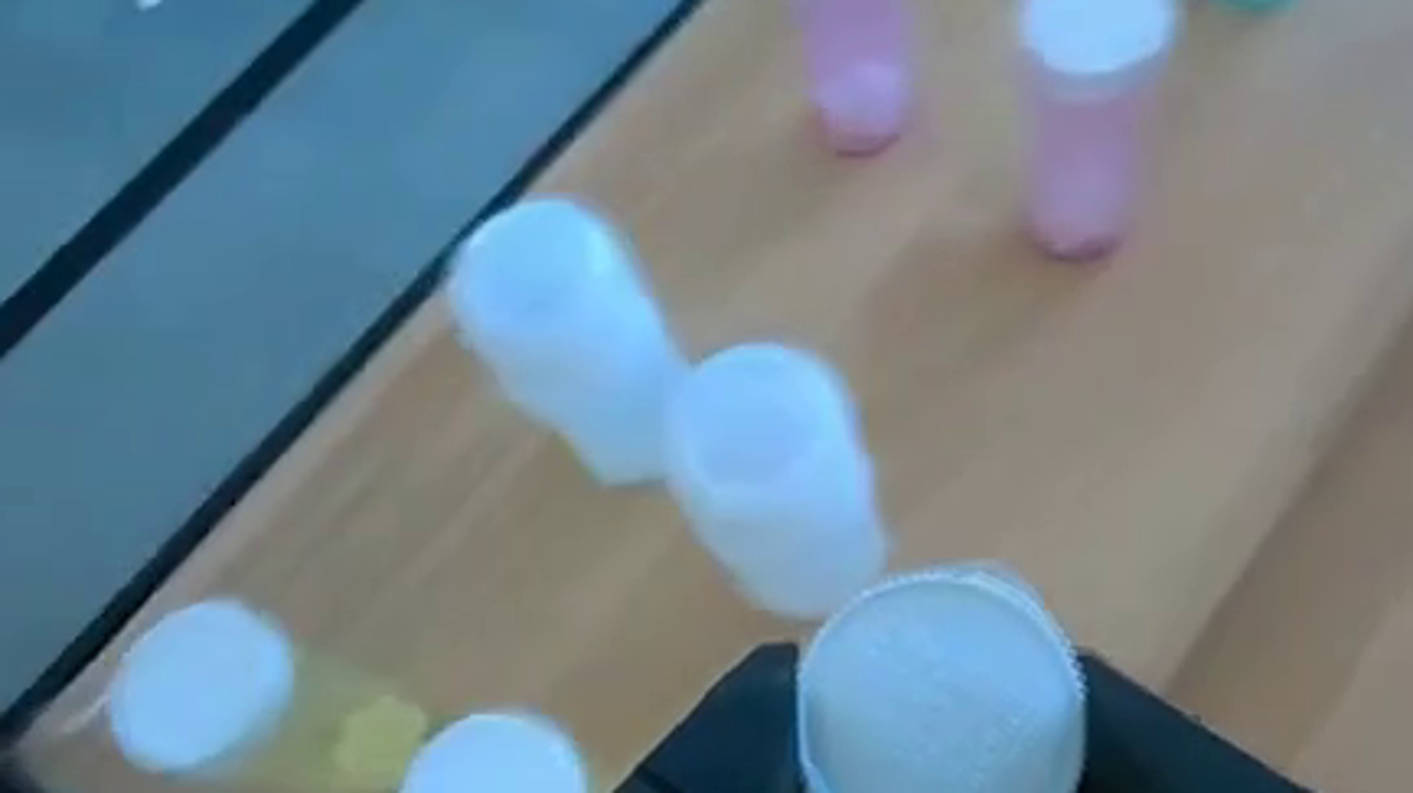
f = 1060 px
Question: If this photo were rotated 90 degrees counterclockwise, would the small white cylindrical bottle @ x=562, y=324 be above or below the white ribbed cap @ x=200, y=686?
(A) above
(B) below
Answer: A

Question: If you're looking at the white ribbed cap @ x=200, y=686 in the image and want to look at the small white cylindrical bottle @ x=562, y=324 next, which way do you shift your gaze, right or left?
(A) right
(B) left
Answer: A

